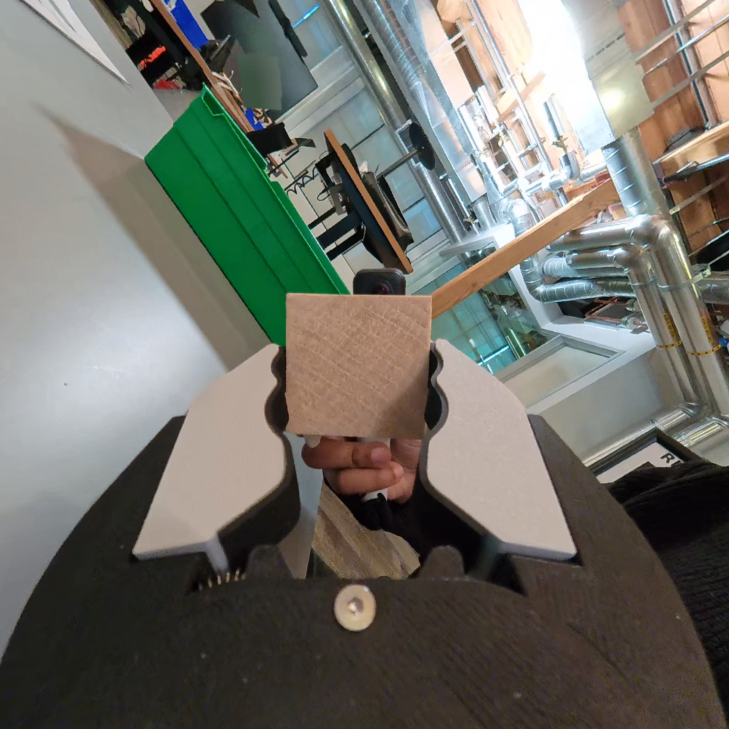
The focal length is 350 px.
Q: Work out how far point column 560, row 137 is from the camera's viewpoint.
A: approximately 2.603 metres
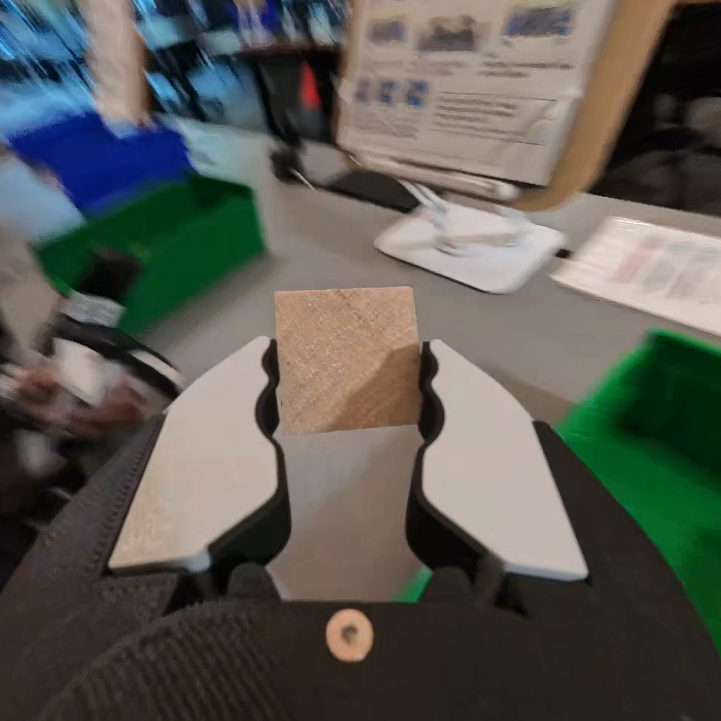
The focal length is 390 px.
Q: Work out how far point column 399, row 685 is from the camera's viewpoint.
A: approximately 0.046 metres
